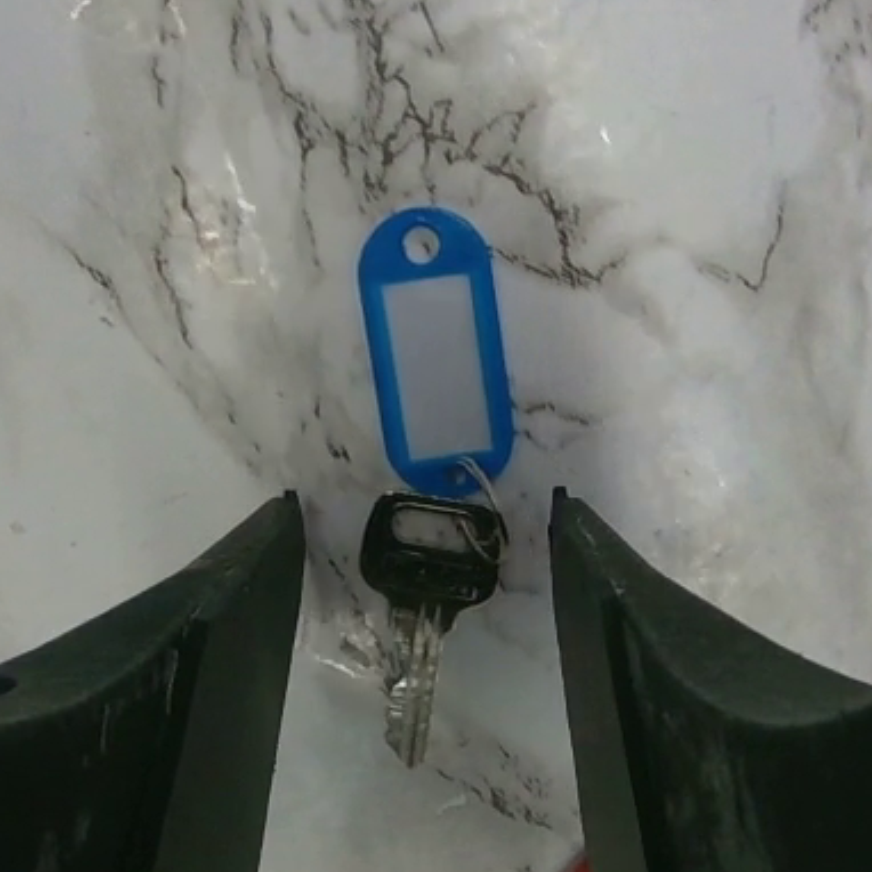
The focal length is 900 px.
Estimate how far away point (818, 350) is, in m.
0.149
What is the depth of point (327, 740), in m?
0.167
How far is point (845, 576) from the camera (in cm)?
15.7
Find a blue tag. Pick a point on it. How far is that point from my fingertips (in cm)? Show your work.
Where the fingertips would meet: pixel (426, 518), depth: about 14.9 cm
Blue tag: pixel (428, 293), depth: about 15.0 cm
Ahead = object depth - fingertip depth = 15.0 - 14.9 = 0.1 cm
Right of the fingertips: about 0.0 cm
Down from the fingertips: about -3.7 cm
Total distance = sqrt(ahead^2 + right^2 + down^2) = sqrt(0.1^2 + 0.0^2 + (-3.7)^2) = 3.7 cm
